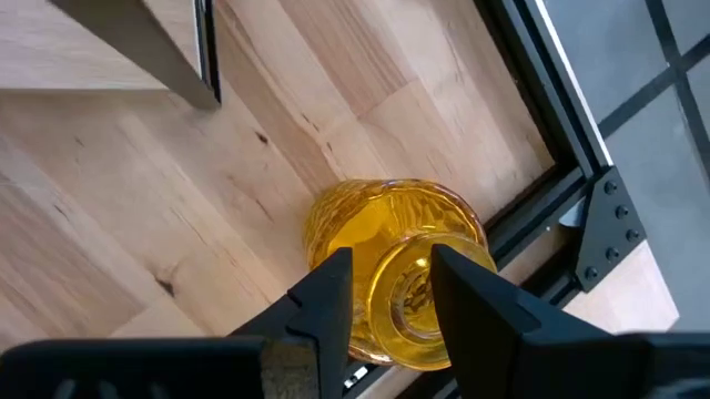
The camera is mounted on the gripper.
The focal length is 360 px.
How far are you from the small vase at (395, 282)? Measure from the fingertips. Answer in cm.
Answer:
Approximately 0.6cm.
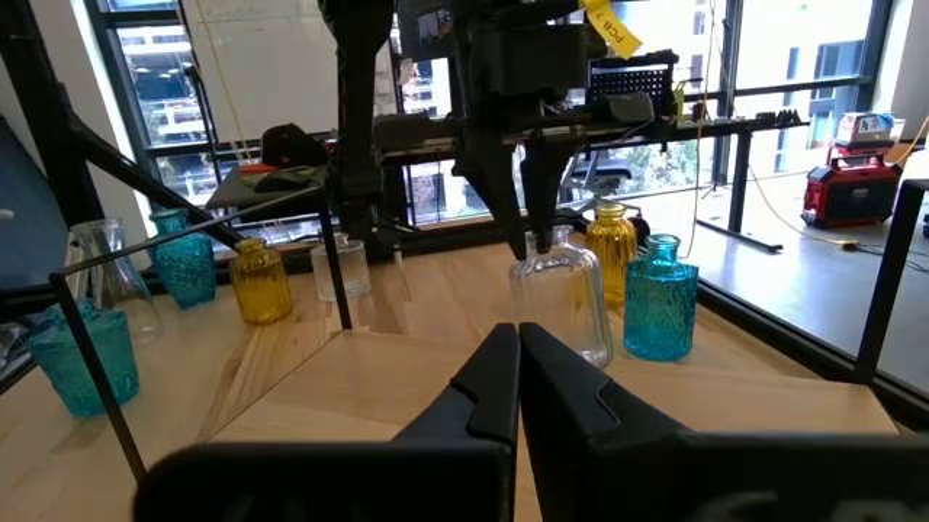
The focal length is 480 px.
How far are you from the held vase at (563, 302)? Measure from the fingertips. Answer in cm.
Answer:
Approximately 19.5cm.
